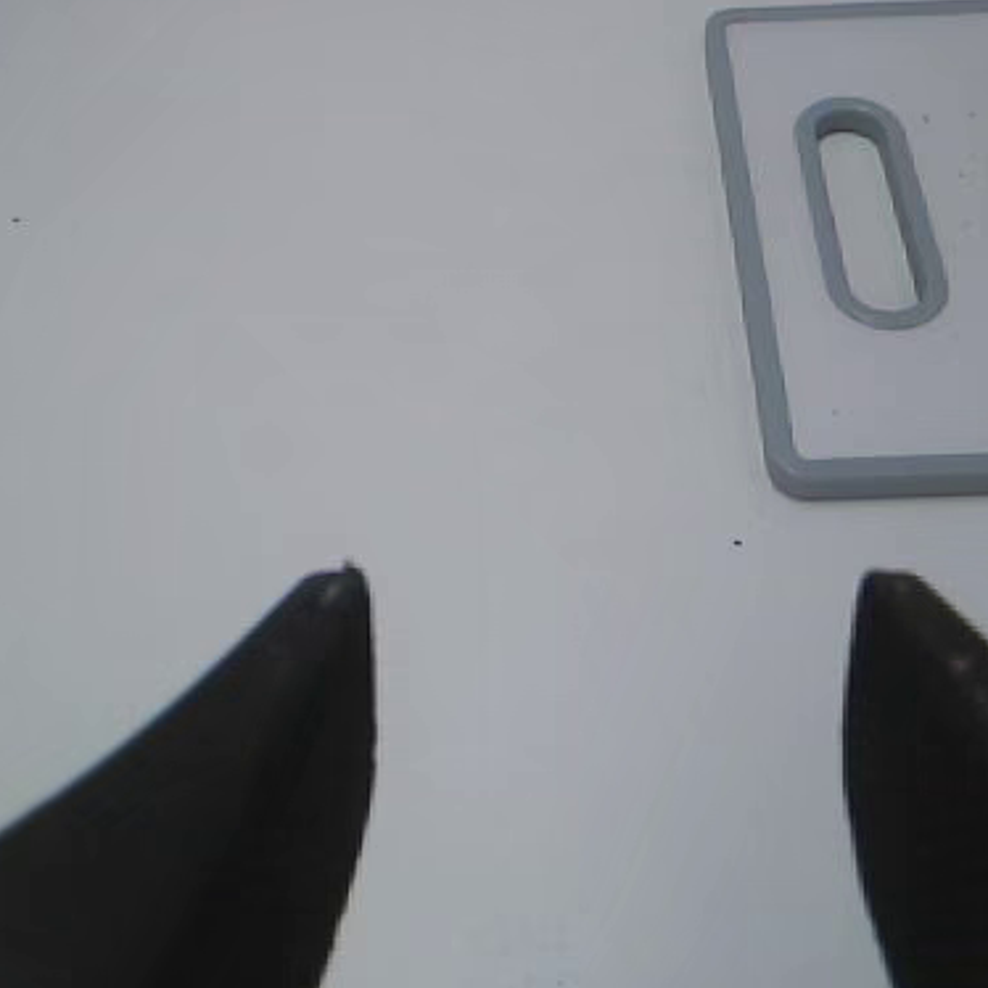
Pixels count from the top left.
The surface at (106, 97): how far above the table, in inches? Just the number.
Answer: 0.0
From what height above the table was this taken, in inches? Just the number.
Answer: 13.2
